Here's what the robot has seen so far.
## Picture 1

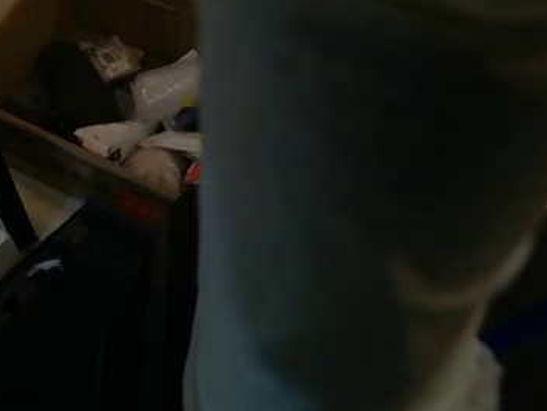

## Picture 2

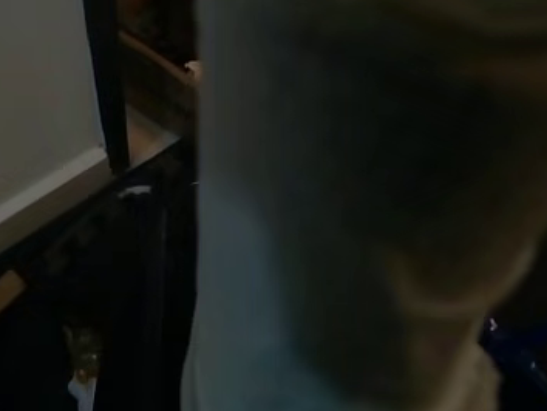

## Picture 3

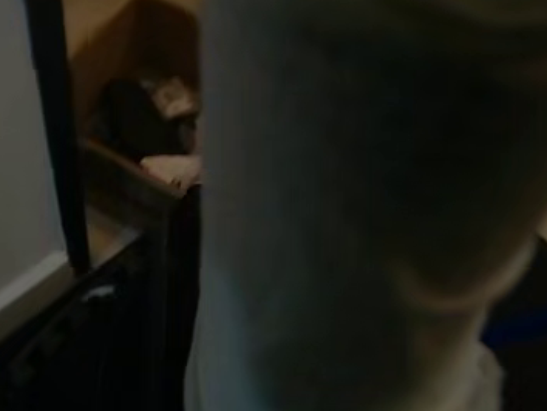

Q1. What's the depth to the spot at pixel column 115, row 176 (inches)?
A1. Approximately 32.2 in.

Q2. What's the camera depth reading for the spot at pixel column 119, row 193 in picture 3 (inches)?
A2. I'd say 33.6 in.

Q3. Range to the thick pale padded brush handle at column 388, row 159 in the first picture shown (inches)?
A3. The thick pale padded brush handle at column 388, row 159 in the first picture shown sits about 3.2 in away.

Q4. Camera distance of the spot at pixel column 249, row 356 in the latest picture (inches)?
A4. 3.0 in or so.

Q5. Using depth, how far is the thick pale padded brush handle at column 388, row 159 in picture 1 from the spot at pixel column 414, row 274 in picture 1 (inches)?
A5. I get 0.6 in.

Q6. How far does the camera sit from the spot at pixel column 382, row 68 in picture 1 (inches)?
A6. Approximately 3.0 in.

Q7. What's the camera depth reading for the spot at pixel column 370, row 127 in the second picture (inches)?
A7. The camera is 2.6 in from the spot at pixel column 370, row 127 in the second picture.

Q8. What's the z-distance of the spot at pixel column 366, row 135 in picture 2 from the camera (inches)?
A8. 2.6 in or so.

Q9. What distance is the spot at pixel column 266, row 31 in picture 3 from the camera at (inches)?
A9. Around 2.5 in.

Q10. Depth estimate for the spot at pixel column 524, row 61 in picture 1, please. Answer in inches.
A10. It's 2.9 in away.

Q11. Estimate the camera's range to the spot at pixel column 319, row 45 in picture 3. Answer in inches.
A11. 2.4 in from the camera.

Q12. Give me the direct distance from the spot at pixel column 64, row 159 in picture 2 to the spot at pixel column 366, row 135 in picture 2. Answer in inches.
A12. ~29.2 in

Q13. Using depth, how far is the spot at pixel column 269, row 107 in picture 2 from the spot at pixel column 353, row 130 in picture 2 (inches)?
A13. It comes to 0.4 in.

